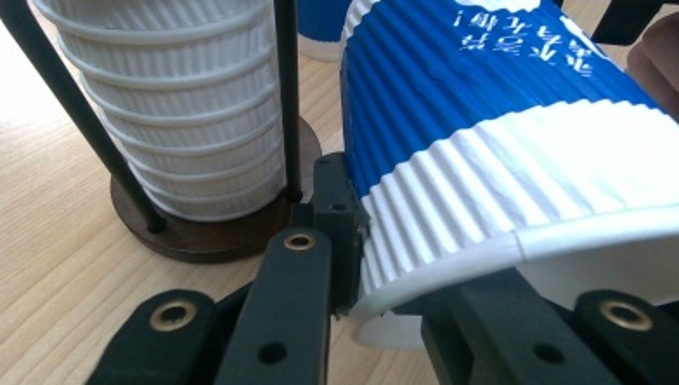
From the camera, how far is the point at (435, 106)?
0.080 metres or so.
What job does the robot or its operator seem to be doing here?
handling paper cups
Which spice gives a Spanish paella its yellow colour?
saffron
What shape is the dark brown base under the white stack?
round
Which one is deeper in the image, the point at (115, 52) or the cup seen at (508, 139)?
The point at (115, 52) is the more distant one.
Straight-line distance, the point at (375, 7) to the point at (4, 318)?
approx 0.188 metres
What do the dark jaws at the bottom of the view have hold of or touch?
a blue and white ridged paper cup
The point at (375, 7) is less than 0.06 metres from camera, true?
no
